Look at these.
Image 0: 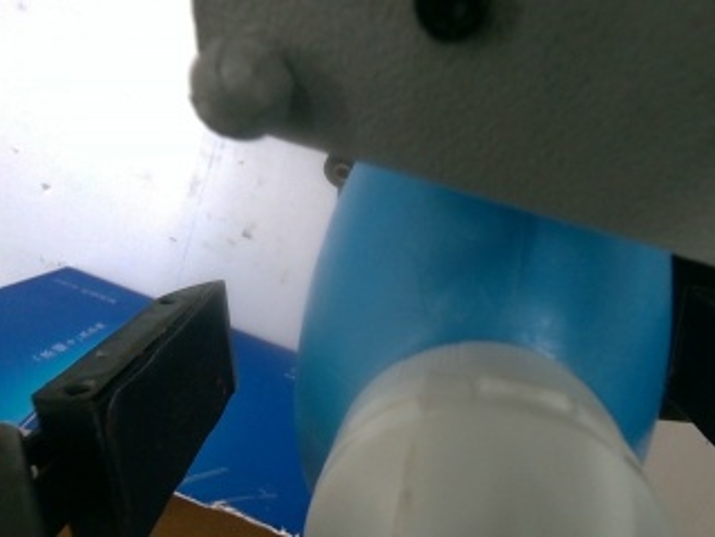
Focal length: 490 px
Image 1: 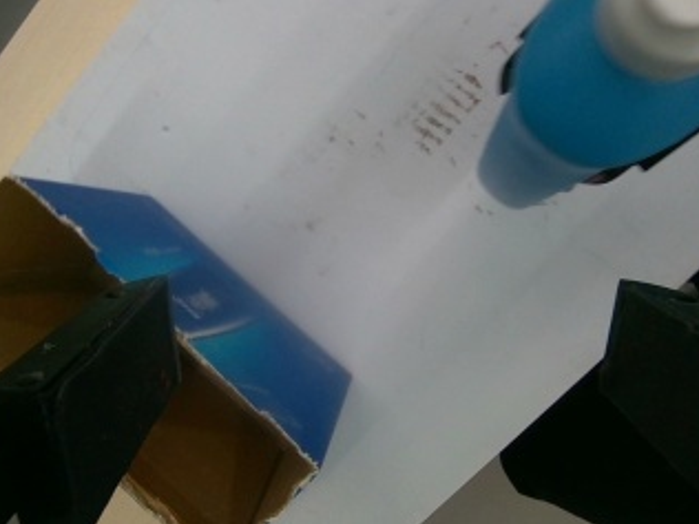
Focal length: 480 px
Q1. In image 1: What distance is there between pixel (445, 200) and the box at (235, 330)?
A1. 20.3 centimetres

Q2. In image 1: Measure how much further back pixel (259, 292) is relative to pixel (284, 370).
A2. 9.5 centimetres

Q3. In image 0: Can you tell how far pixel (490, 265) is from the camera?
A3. 7.3 centimetres

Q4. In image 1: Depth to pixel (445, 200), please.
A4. 40.6 centimetres

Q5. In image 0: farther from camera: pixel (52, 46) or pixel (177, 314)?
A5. pixel (52, 46)

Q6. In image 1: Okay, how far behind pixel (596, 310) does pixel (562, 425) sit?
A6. 14.4 centimetres

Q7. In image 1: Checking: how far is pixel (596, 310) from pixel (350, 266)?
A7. 20.9 centimetres

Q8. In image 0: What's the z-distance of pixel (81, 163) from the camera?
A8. 37.3 centimetres

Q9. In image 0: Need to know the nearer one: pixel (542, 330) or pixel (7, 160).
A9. pixel (542, 330)

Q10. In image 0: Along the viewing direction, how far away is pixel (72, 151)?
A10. 37.1 centimetres

